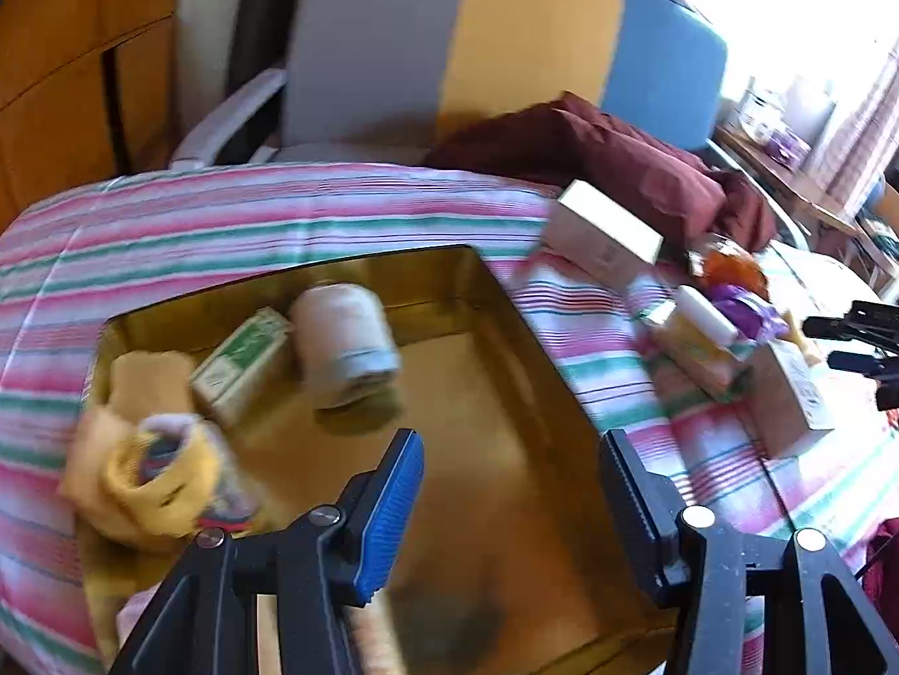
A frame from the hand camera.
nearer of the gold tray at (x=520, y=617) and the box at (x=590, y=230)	gold tray
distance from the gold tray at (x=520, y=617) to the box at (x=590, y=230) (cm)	29.8
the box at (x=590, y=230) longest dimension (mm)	100
